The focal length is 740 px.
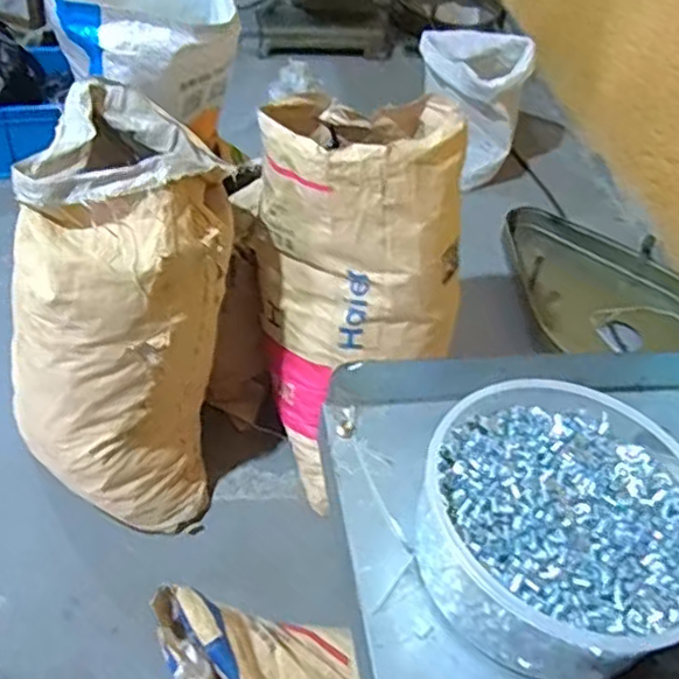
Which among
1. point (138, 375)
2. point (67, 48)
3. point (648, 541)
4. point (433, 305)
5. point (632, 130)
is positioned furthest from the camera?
point (632, 130)

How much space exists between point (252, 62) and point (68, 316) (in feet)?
5.83

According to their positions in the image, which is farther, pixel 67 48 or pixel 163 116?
pixel 67 48

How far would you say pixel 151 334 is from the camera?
1.06 meters

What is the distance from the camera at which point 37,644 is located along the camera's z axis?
112.7 cm

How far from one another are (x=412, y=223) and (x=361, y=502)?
0.73m

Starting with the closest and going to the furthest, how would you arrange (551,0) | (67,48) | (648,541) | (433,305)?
(648,541)
(433,305)
(67,48)
(551,0)

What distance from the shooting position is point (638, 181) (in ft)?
6.66

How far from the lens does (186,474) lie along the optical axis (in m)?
1.28

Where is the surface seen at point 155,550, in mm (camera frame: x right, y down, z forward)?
(-313, 357, 1255)

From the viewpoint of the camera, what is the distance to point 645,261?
71.54 inches

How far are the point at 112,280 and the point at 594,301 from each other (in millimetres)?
1295

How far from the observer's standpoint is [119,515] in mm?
1231

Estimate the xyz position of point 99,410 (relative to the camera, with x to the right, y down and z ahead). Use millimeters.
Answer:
(-358, 105, 1089)

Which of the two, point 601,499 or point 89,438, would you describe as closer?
point 601,499

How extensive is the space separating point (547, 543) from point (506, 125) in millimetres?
1744

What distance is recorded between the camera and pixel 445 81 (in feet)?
6.64

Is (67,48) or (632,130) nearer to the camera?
(67,48)

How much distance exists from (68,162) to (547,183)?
4.936 feet

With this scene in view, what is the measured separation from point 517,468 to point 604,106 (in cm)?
199.7

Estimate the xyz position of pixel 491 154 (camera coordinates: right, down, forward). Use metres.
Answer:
(0.409, -0.501, 2.019)

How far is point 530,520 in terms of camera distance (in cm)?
39.2

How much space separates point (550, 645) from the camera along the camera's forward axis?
36.5 cm
